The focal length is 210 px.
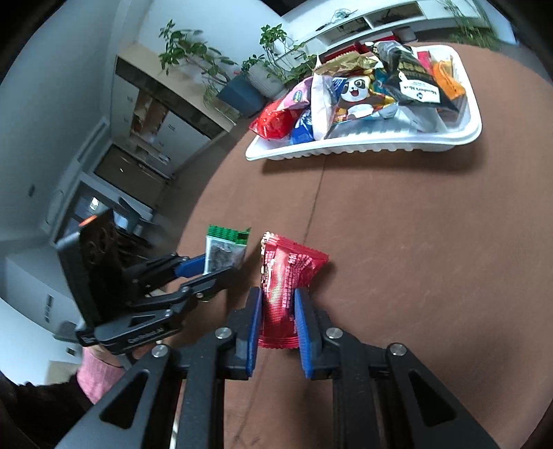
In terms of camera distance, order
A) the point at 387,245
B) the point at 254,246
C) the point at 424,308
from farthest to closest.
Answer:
the point at 254,246
the point at 387,245
the point at 424,308

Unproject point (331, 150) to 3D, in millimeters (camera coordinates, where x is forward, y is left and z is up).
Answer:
(190, -54, 89)

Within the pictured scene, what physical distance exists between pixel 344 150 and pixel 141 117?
3.898m

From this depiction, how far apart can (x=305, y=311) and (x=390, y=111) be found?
18.7 centimetres

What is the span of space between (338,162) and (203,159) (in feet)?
10.047

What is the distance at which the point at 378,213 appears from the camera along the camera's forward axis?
138 mm

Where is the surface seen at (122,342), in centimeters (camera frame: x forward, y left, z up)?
(12.8, 13.0, -8.6)

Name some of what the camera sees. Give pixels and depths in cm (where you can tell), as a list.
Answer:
- red foil packet (285,276): 13.2 cm
- tray (363,145)

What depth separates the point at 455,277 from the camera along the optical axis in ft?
0.277

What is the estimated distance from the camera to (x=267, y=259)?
13.9 centimetres

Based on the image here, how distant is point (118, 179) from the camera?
137.75 inches

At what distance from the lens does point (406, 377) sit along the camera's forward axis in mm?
51

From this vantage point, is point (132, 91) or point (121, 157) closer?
point (132, 91)

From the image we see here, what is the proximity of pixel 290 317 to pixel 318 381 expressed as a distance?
0.048 m

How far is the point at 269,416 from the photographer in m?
0.117

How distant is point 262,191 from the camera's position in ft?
0.861

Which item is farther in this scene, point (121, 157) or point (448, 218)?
point (121, 157)

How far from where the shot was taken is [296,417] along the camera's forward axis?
0.345 feet
